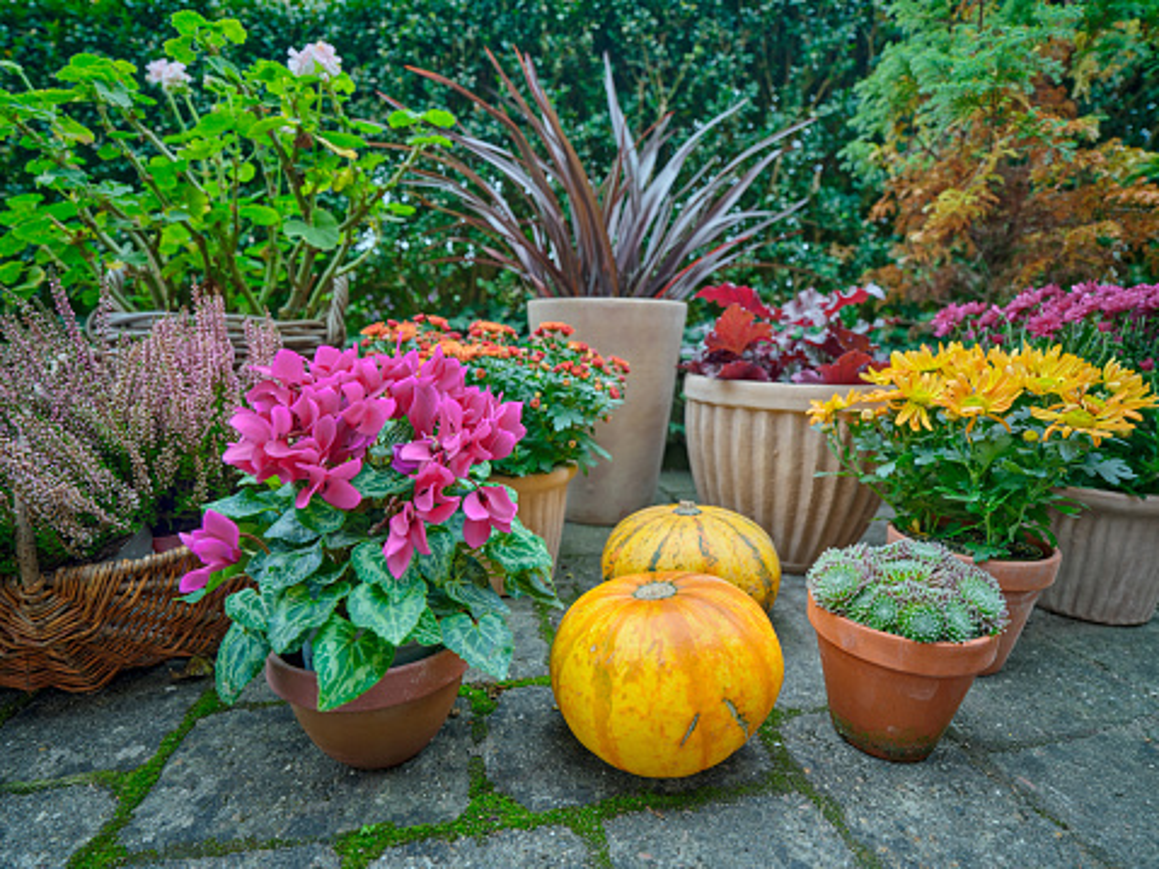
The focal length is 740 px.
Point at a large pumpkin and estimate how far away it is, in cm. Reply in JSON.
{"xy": [666, 671], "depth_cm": 56.2}
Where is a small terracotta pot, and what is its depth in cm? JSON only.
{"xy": [376, 710], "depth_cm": 54.2}
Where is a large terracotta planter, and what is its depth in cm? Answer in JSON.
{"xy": [642, 398], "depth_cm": 114.8}
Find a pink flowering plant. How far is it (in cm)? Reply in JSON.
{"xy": [366, 521], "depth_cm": 54.9}
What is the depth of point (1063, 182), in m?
1.34
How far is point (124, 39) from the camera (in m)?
1.47
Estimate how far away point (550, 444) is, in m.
0.89
